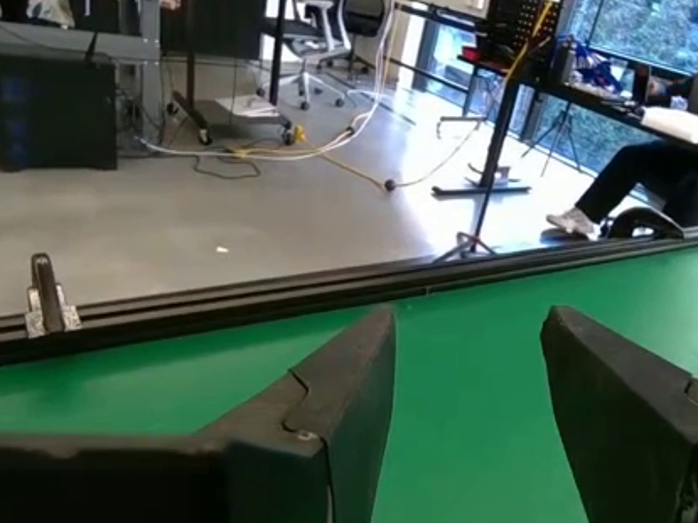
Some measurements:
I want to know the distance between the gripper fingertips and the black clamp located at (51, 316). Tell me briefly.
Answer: roughly 0.279 m
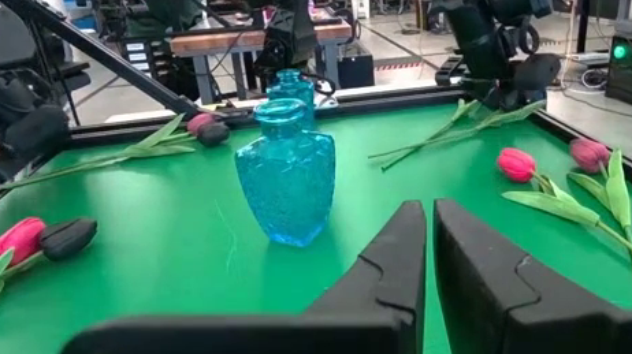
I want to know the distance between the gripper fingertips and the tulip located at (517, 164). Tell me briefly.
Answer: roughly 0.403 m
